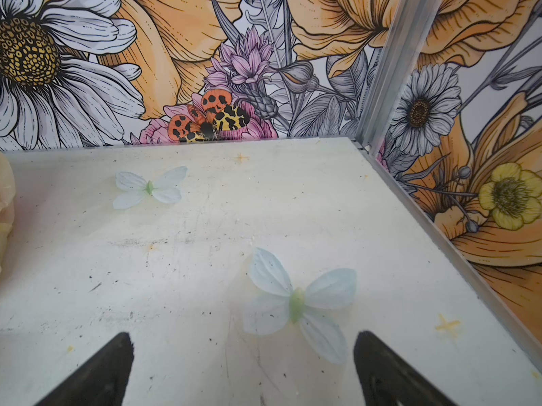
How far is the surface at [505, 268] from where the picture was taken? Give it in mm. Approximately 280 millimetres
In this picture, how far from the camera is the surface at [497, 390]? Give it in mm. Approximately 175 millimetres
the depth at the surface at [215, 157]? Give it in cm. Approximately 36.7 centimetres
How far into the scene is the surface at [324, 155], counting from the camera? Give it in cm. Approximately 39.2 centimetres
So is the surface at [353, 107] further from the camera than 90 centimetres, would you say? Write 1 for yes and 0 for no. 0
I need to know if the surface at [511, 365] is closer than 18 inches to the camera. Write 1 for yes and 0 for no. 1
